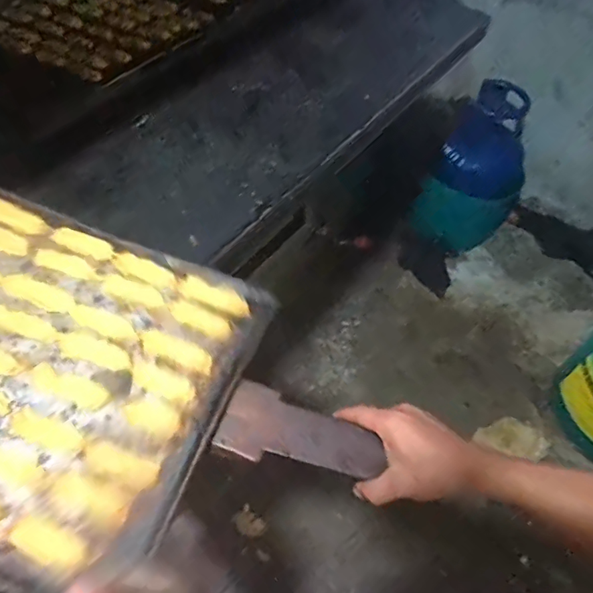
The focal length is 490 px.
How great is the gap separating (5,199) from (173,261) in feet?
0.690

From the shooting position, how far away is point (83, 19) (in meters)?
0.929

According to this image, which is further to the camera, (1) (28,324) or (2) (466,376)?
(2) (466,376)

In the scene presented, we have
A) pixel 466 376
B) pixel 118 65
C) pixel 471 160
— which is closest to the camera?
pixel 118 65

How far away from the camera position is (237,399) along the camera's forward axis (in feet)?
1.582

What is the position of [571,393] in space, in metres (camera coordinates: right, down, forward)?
(0.728, 0.256, 1.292)

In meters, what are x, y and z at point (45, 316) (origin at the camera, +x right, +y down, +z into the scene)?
(-0.258, 0.020, 0.502)

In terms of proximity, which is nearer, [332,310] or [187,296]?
[187,296]

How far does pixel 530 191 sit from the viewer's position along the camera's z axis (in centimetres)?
175.0

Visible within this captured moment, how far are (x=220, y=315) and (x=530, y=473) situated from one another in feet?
1.078

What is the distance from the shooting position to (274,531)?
1201 millimetres

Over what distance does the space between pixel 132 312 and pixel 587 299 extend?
1629 mm

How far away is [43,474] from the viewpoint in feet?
1.389

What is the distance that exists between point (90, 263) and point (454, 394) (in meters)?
1.287

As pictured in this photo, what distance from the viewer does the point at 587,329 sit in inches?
63.62

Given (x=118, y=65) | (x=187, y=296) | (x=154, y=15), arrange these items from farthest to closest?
(x=154, y=15), (x=118, y=65), (x=187, y=296)

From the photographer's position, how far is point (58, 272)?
0.530 m

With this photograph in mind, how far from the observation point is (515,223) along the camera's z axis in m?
1.820

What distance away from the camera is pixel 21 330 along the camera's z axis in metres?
0.492

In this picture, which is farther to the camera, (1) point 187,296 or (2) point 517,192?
(2) point 517,192

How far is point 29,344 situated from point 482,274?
1568mm

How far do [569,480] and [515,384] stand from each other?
45.54 inches

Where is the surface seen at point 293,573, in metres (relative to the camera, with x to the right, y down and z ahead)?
(-0.007, 0.653, 1.150)
